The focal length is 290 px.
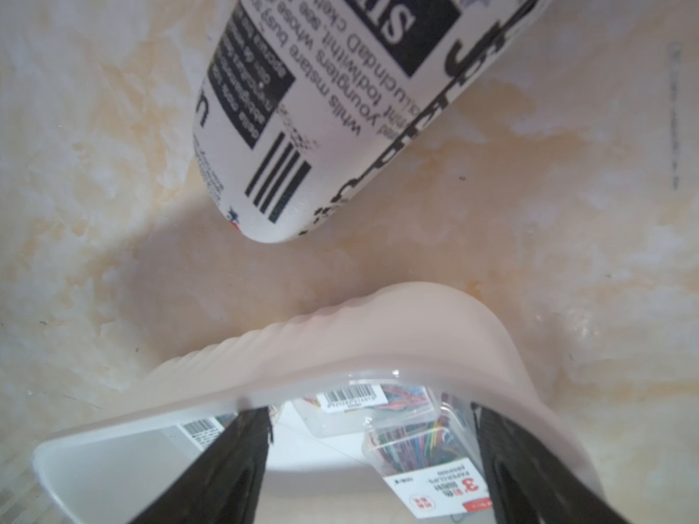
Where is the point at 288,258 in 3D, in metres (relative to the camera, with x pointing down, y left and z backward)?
(-0.002, 0.030, -0.150)

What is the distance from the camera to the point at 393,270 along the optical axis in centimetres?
13.6

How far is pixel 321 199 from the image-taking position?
0.10m

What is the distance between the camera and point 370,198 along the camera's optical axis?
127 mm

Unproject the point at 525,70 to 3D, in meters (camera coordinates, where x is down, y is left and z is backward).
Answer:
(-0.060, -0.060, -0.094)

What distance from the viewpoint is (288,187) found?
3.68 inches

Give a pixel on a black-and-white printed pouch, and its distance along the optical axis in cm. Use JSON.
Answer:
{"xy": [333, 114], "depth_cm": 8.1}

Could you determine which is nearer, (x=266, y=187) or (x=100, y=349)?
(x=266, y=187)

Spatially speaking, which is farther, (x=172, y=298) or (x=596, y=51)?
(x=172, y=298)

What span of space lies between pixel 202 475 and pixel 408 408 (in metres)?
0.11

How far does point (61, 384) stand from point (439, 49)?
34.9cm

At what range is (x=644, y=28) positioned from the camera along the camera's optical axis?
0.268ft

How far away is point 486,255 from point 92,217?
8.33 inches

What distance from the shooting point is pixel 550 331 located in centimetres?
12.6

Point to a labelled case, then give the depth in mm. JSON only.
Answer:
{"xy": [429, 457], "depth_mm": 153}

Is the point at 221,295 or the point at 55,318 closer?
the point at 221,295

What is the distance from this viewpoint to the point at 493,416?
8.3 cm

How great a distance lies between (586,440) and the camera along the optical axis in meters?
0.14

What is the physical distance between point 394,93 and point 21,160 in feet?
0.70
